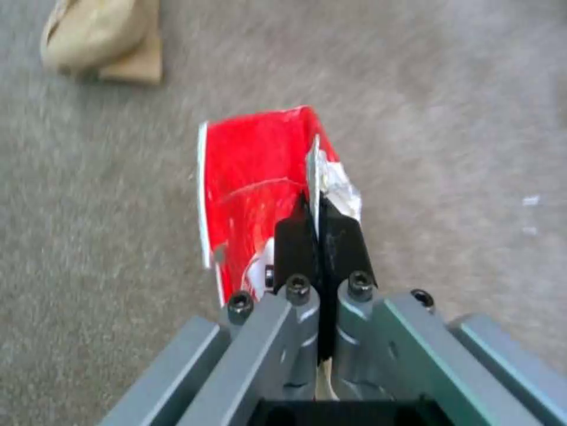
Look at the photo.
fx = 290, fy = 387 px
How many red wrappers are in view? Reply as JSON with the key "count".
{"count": 1}
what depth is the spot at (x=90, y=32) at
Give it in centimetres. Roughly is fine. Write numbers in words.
nineteen centimetres
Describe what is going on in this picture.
A gripper with grey metal arms and black fingertips is reaching down over a carpet-like floor. Its tips are at a crumpled red wrapper with a silvery part showing. A tan object lies near the top left corner.
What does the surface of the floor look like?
Grey-brown and speckled, like carpet
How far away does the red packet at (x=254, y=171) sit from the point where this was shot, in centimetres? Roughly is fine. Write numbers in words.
sixteen centimetres
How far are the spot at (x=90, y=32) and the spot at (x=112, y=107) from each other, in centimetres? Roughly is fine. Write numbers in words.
five centimetres
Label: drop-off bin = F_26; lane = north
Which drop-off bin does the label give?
F_26
